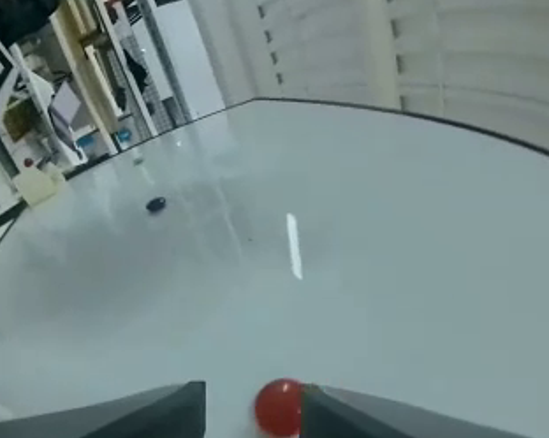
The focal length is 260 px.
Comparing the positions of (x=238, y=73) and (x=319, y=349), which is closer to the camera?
(x=319, y=349)

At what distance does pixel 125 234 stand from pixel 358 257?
0.903ft

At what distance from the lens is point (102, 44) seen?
2122 mm

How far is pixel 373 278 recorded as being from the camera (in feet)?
0.590

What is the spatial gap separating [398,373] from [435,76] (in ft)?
6.828

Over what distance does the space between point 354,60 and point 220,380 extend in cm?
252.9

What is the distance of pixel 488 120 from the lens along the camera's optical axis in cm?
142.0

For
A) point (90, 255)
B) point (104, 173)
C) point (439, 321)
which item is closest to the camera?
point (439, 321)

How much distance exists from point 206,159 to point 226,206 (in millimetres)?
210

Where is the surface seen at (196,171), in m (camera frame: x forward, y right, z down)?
(0.438, -0.131, -0.082)

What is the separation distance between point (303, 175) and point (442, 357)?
26.1 cm

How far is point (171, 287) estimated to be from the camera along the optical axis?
0.210m

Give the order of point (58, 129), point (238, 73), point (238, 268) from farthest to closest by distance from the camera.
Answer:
point (238, 73), point (58, 129), point (238, 268)

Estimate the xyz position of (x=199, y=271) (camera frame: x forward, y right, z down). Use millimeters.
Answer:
(221, -65, 45)

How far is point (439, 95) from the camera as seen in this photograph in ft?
5.397

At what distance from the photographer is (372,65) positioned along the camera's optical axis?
6.284ft

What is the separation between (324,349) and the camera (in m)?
0.142

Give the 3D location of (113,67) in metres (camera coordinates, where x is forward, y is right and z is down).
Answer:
(2.270, -1.557, -1.566)

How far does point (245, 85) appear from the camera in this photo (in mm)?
3207

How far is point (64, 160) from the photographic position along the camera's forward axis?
83.40 inches

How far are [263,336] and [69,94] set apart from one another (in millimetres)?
2826

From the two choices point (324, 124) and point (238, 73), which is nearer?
point (324, 124)

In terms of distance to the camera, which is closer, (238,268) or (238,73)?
(238,268)
